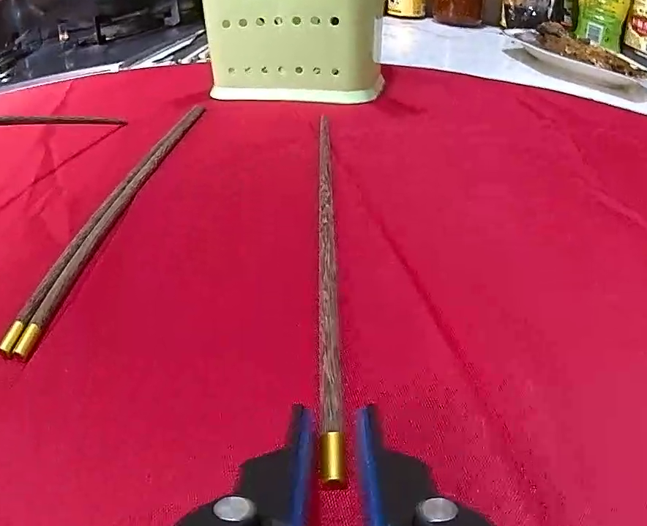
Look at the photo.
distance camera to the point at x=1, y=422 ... 0.13 meters
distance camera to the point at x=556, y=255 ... 0.19 meters
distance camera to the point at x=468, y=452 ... 0.12 meters
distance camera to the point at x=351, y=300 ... 0.17 meters
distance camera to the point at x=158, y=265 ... 0.19 meters
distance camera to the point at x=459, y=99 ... 0.35 meters
